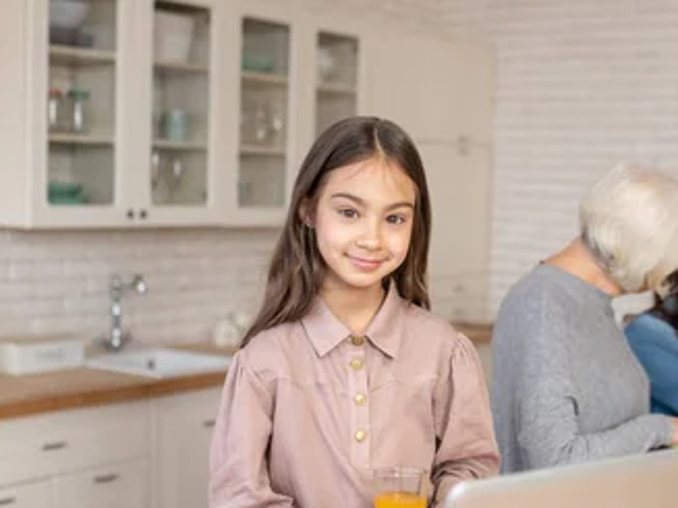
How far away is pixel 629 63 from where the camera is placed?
5.56 metres

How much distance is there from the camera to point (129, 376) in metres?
4.03

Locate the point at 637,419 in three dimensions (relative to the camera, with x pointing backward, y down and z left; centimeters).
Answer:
(-244, 33, -60)

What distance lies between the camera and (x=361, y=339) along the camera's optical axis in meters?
1.95

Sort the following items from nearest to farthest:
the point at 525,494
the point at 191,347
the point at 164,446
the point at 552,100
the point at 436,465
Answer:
the point at 525,494, the point at 436,465, the point at 164,446, the point at 191,347, the point at 552,100

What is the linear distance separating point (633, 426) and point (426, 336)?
2.08 ft

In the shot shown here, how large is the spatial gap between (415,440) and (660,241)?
73 cm

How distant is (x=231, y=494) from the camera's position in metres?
1.78

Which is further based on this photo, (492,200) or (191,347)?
(492,200)

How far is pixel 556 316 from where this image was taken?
237cm

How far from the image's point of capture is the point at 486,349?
5518 mm

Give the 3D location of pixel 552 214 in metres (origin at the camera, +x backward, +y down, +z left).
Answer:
(-5.84, -0.19, -1.02)

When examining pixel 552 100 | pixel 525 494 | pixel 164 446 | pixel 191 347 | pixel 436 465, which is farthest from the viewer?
pixel 552 100

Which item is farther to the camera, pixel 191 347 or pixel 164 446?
pixel 191 347

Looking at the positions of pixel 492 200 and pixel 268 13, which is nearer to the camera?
pixel 268 13

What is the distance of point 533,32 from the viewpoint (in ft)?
19.3

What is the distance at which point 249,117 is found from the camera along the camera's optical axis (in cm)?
474

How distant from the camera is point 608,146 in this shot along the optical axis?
563 centimetres

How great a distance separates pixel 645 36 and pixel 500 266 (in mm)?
1306

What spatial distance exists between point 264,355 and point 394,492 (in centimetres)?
35

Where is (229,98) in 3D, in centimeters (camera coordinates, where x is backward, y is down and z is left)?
(-460, -57, 40)

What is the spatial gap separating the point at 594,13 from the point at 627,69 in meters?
0.32

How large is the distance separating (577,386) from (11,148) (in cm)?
231
